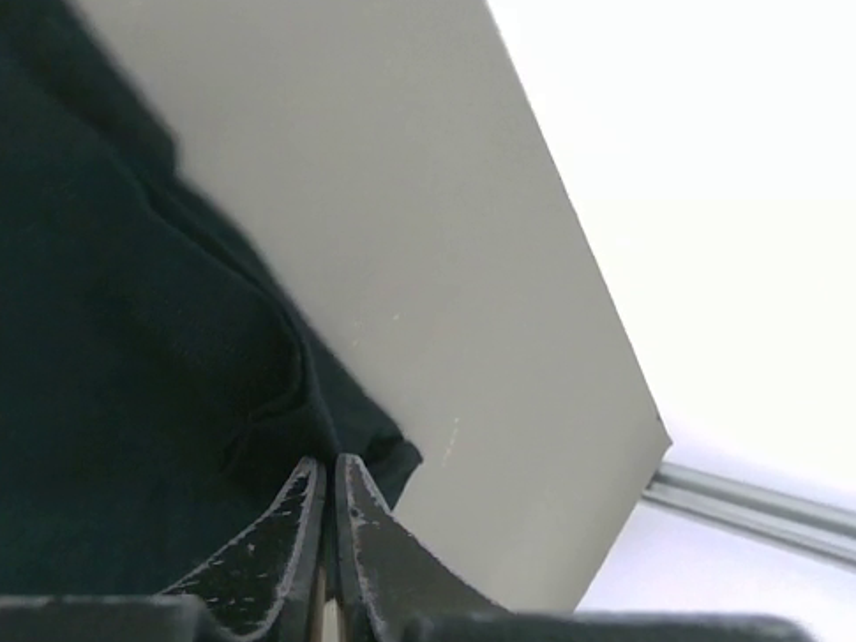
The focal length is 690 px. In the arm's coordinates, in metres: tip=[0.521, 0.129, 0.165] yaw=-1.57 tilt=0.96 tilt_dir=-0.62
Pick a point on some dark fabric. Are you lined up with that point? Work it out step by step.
Dark fabric: pixel (55, 381)
Spot straight below the gripper: (97, 389)
Gap right in the picture: about -0.014 m
Gap up in the picture: about 0.004 m
Picture right, in the arm's axes = (cos(yaw), sin(yaw)) = (cos(-1.57), sin(-1.57)) = (0.001, -1.000)
Picture up, in the arm's axes = (-sin(yaw), cos(yaw)) = (1.000, 0.001)
Move = gap right * picture right + gap up * picture up = -0.014 * (0.001, -1.000) + 0.004 * (1.000, 0.001) = (0.004, 0.014) m
Target = tip + move = (0.521, 0.129) + (0.004, 0.014) = (0.525, 0.143) m
Length of the move = sqrt(0.004^2 + 0.014^2) = 0.015 m
Lined up (within 0.02 m)? 0.015 < 0.02, so yes
